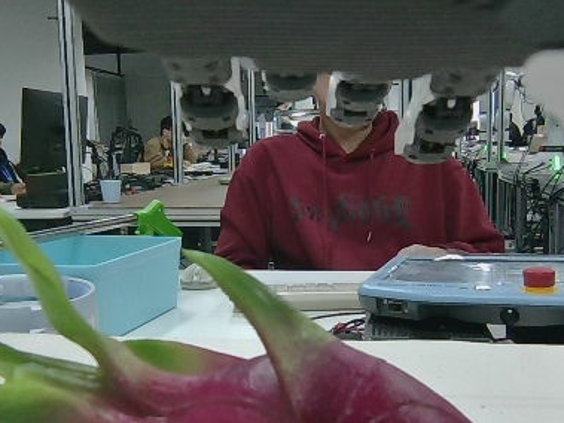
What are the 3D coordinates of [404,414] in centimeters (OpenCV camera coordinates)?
(3.3, 5.5, 18.3)

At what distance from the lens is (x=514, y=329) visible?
2.135ft

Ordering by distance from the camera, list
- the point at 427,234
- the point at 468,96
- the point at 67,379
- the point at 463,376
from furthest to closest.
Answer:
the point at 427,234 > the point at 463,376 > the point at 67,379 > the point at 468,96

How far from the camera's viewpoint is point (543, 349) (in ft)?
1.698

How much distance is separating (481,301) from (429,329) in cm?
6.0

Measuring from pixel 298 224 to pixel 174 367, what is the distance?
3.959 feet

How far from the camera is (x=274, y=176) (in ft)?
4.781

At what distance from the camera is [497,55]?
97 millimetres

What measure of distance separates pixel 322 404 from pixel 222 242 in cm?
132.2

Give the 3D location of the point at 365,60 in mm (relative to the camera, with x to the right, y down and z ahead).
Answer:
(12, -22, 102)

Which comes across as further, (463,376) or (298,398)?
(463,376)

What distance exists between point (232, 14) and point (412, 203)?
1334 mm

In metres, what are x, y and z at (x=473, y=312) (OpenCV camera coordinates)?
(0.180, 0.094, 0.638)

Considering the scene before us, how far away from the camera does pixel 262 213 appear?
4.850ft

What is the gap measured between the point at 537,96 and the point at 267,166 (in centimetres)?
138.1

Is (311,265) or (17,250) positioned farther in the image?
(311,265)

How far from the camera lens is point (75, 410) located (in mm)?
193

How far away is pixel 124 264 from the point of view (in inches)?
33.74

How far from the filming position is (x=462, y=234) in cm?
138.9

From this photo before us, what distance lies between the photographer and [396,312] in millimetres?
673

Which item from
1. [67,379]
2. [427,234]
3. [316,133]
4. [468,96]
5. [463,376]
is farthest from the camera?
[316,133]

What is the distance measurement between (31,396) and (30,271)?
3.5 cm

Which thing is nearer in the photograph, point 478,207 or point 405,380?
point 405,380
